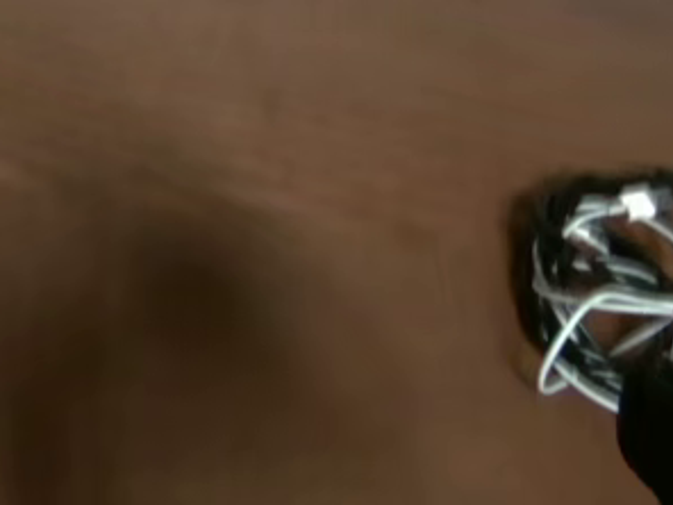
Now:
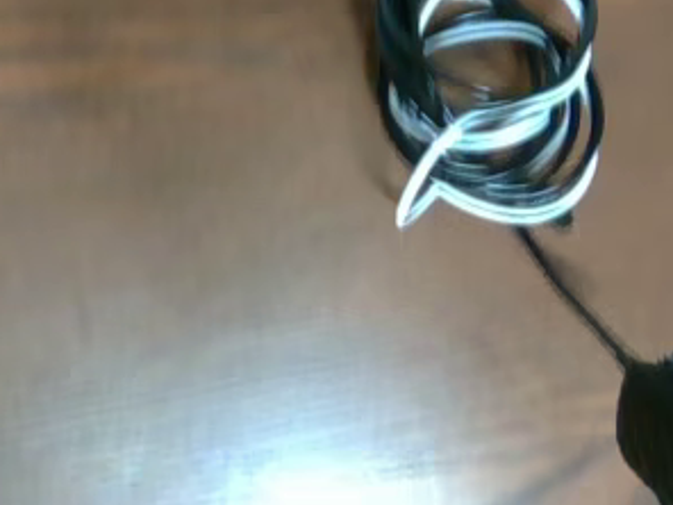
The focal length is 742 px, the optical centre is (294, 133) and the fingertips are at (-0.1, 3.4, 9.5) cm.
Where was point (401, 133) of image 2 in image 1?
[540, 310]
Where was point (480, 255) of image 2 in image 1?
[603, 437]
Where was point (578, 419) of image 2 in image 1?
out of view
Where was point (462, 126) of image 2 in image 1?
[598, 310]
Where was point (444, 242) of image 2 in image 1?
[573, 423]
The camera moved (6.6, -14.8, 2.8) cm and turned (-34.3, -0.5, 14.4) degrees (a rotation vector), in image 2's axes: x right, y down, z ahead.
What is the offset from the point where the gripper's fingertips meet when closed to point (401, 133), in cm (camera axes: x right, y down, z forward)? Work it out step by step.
In image 1: (540, 310)
Lens distortion: small
Without the rotation = (540, 310) rotated by (34.3, 0.5, -14.4) degrees = (543, -221)
Shift in y = -221 - 133 = -354 px
Pixels from centre = -221 - 133 = -354 px
Depth = (focal length × move down - pixels from centre × move ahead) / shift = (742 × (-14.8) - (-354) × 2.8) / (-354) = (-10981.6 - (-991.2)) / (-354) = -9990.4 / (-354) = 28.2 cm
Right of the camera = (x - centre x) × depth / focal length = (401 - 294) × 28.2 / 742 = 4.1 cm
Down from the camera = (y - centre y) × depth / focal length = (133 - 133) × 28.2 / 742 = 0.0 cm
Offset = (right, down, depth) - fingertips = (4.1, 0.0, 28.2) - (-0.1, 3.4, 9.5) = (4.2, -3.4, 18.7) cm
Between the fingers? no
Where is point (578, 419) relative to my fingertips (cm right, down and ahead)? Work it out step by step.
In image 1: out of view, so can't triangulate
Depth by eye ≈ 30.3 cm
Right of the camera ≈ 11.7 cm
Down from the camera ≈ 11.8 cm
Offset = (right, down, depth) - fingertips = (11.7, 11.8, 30.3) - (-0.1, 3.4, 9.5) = (11.8, 8.4, 20.8) cm
Between the fingers? no
